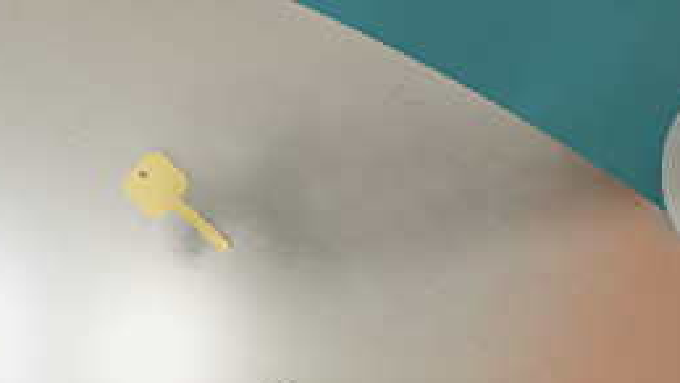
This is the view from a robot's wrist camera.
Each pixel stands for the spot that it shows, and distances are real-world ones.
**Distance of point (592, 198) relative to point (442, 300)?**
~9.8 centimeters

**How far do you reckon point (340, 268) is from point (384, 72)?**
Estimated: 9.6 centimeters.

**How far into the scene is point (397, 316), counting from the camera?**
It's about 30.3 centimeters away.

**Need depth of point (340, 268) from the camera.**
I'd say 29.7 centimeters.

